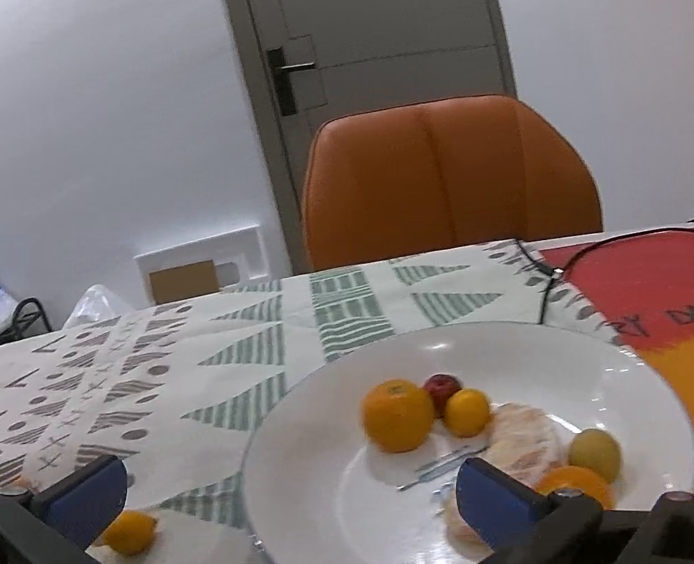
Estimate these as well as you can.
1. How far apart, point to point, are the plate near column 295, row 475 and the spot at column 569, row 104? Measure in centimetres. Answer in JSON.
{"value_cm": 139.5}
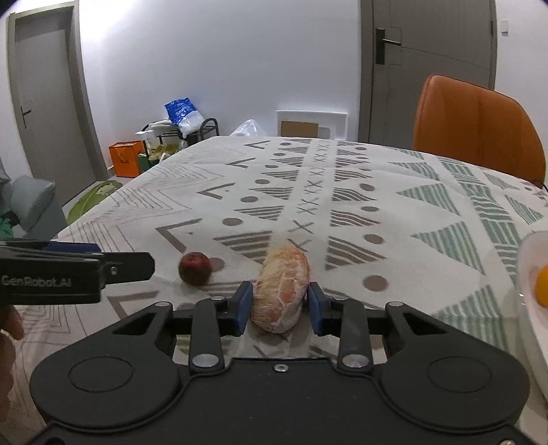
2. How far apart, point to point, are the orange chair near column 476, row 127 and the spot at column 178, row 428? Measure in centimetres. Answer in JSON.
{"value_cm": 79.9}
